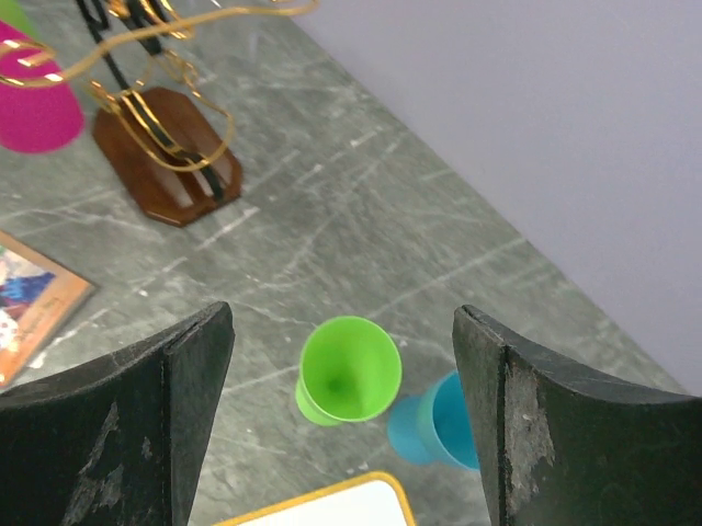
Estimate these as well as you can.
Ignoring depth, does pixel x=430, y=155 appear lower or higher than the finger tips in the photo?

higher

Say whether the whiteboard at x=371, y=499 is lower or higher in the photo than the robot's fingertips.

lower

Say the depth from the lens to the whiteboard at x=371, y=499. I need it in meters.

0.341 m

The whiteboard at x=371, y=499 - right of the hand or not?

yes

